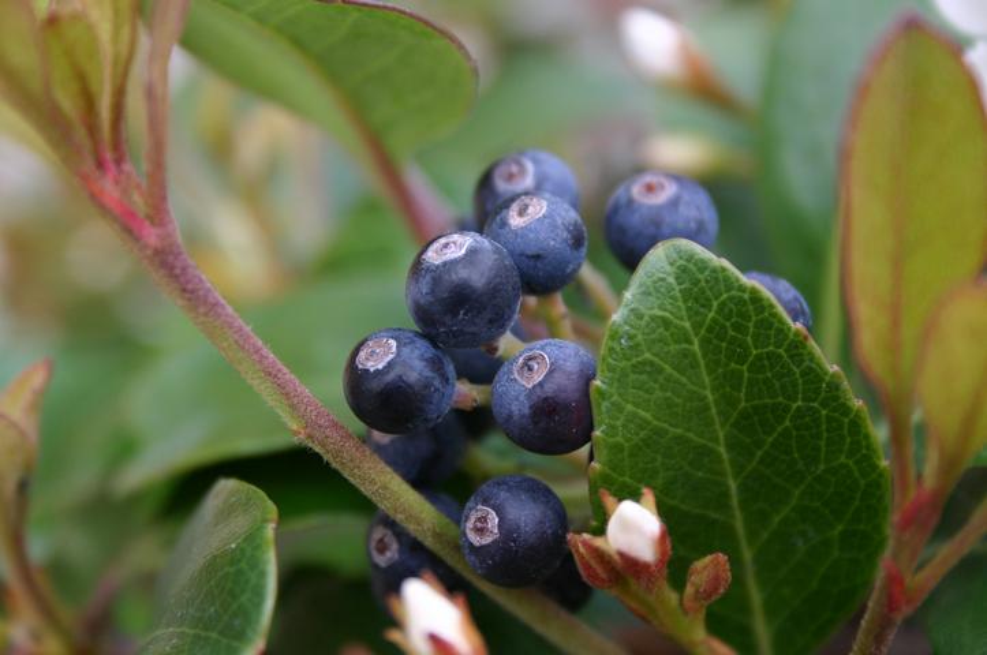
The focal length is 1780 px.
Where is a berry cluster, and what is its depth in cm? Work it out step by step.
Location: (528, 375)
Opposite edges: (389, 592), (574, 175)
Apparent span = √((574 − 389)² + (592 − 175)²) = 456 px
Real span ≈ 3.2 cm
Depth = focal length × real span ÷ apparent span = 1780 × 3.2 ÷ 456 = 12.5 cm
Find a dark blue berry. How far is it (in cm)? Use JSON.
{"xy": [658, 214], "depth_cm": 14.1}
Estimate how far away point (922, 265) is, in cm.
12.6
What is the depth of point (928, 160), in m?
0.123
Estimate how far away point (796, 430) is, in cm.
12.5
